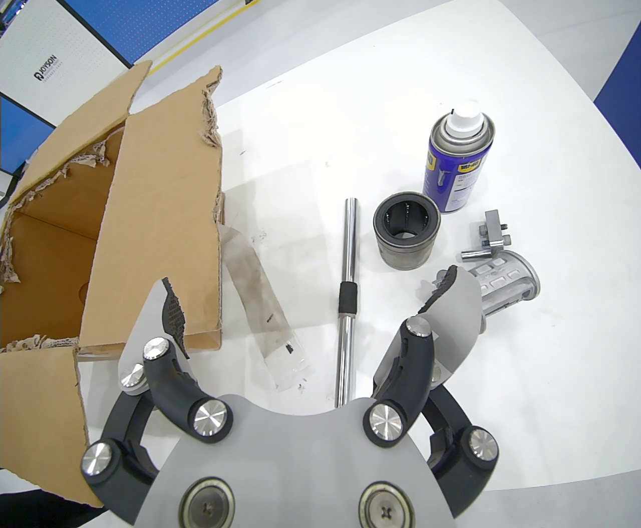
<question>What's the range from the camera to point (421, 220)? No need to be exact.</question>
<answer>213 millimeters</answer>
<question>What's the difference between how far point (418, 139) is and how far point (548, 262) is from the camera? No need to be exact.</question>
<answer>85 millimeters</answer>
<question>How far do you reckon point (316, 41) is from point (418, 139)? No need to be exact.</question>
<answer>1795 millimeters</answer>
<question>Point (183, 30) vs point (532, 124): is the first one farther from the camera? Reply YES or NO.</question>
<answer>YES</answer>
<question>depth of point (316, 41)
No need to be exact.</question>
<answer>1518 millimeters</answer>
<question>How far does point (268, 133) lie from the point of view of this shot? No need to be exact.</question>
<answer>391 millimeters</answer>
